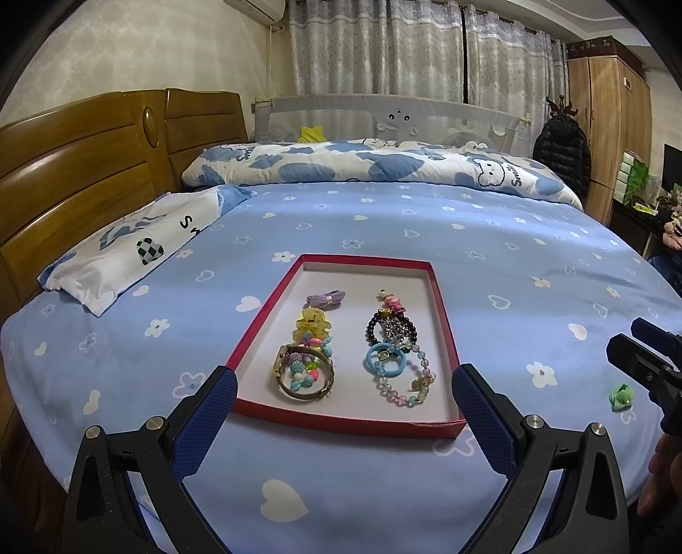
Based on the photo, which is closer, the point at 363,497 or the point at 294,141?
the point at 363,497

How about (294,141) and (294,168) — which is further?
(294,141)

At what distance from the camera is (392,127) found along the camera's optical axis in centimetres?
141.8

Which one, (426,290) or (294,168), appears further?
(294,168)

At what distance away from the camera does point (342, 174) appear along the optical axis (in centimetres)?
97.0

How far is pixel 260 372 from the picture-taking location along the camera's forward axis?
0.815ft

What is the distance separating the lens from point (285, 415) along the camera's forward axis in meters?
0.188

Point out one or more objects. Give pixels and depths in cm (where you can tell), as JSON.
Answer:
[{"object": "purple bow", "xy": [325, 298], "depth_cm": 33.4}, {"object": "dark bead bracelet", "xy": [390, 332]}, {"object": "blue ring", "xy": [383, 362]}, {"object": "yellow clip", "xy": [310, 322], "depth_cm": 28.0}, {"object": "pillow", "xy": [128, 251], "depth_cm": 41.3}, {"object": "pink charm", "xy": [392, 302], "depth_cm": 33.6}]

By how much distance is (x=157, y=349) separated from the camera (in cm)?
26.4

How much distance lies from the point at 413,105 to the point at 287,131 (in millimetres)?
855

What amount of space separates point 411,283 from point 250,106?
1.930 meters

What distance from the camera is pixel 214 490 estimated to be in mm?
139

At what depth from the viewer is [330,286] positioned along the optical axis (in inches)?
15.39

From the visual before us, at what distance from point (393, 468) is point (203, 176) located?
1.190 m

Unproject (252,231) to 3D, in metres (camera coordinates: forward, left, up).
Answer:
(0.587, 0.219, 0.144)

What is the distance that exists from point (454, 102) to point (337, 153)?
977 millimetres

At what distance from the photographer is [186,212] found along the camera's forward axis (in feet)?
1.982

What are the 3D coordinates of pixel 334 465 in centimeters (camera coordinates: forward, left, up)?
(16.7, 0.8, -13.0)
